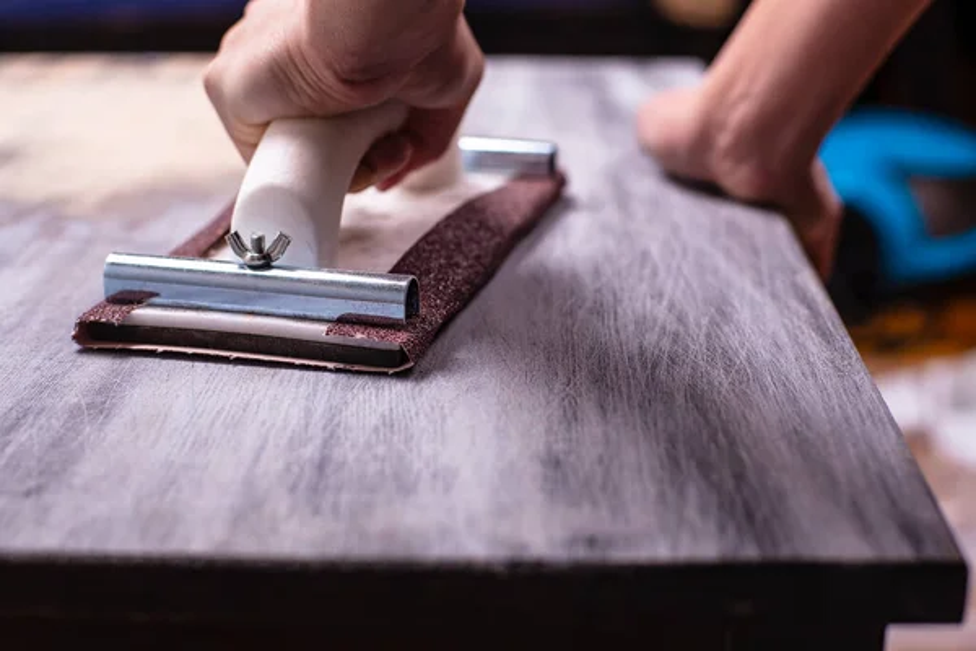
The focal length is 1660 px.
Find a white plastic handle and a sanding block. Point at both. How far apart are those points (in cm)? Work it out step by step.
White plastic handle: at (308, 179), depth ≈ 58.7 cm
Sanding block: at (303, 254), depth ≈ 58.9 cm
Gap across the image ≈ 2.6 cm
Depth gap = 58.9 − 58.7 = 0.2 cm
Straight-line distance = √(gap across the image² + depth gap²) = √(2.6² + 0.2²) = 2.6 cm
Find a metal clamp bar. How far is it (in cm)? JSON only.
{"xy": [264, 290], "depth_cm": 56.4}
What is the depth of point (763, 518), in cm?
46.7
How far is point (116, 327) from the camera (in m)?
0.561
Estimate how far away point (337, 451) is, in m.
0.499
